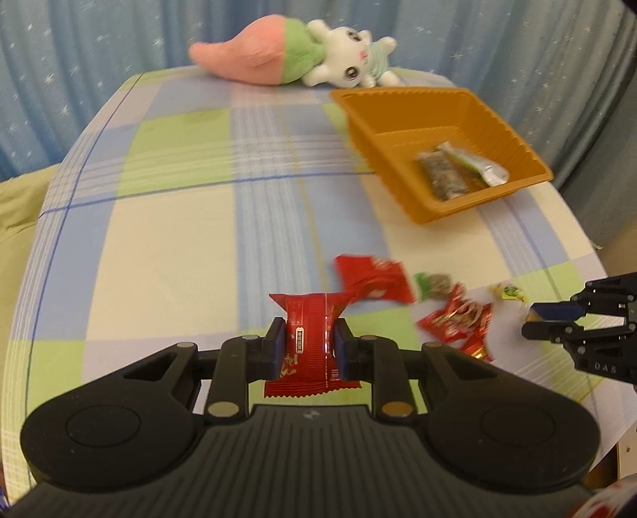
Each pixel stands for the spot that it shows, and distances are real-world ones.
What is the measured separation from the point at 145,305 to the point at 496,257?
37.2 centimetres

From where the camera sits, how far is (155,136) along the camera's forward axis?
368 mm

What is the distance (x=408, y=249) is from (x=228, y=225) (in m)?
0.18

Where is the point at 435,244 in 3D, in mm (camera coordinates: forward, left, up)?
(301, -133, 9)

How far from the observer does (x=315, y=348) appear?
0.14m

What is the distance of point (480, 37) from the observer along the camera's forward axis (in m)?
0.62

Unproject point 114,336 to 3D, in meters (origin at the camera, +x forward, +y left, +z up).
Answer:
(0.212, 0.172, -0.074)

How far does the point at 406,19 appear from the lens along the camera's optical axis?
552 mm

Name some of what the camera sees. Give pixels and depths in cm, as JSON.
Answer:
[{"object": "white bunny plush", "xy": [350, 60], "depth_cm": 43.8}, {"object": "red snack packet", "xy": [309, 339], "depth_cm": 14.3}, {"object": "pink-and-green plush", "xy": [255, 56], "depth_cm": 38.3}, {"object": "checked tablecloth", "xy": [179, 223], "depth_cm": 28.6}]

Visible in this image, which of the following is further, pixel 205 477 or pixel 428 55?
pixel 428 55

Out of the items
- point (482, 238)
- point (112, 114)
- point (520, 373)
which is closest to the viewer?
point (520, 373)

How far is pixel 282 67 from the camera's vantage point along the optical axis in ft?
1.36

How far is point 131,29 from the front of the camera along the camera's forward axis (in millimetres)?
454

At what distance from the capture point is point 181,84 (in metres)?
0.47

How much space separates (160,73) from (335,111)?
0.43 meters

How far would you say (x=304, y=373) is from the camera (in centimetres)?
13.9

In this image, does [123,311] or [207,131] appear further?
[207,131]

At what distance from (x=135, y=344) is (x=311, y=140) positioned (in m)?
0.32
